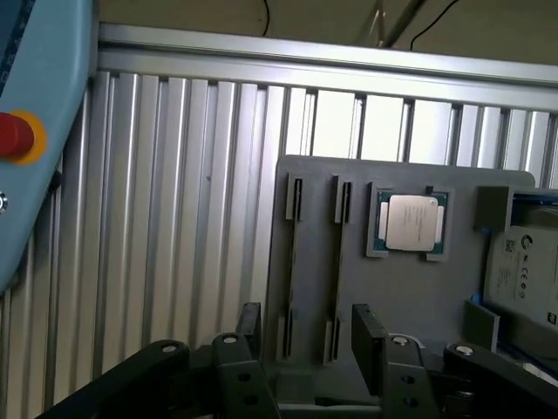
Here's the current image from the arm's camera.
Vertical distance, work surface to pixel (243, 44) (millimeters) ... 0
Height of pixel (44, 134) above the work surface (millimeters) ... 45
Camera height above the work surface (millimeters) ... 282
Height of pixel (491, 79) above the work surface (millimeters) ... 0
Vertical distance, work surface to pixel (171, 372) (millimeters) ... 191
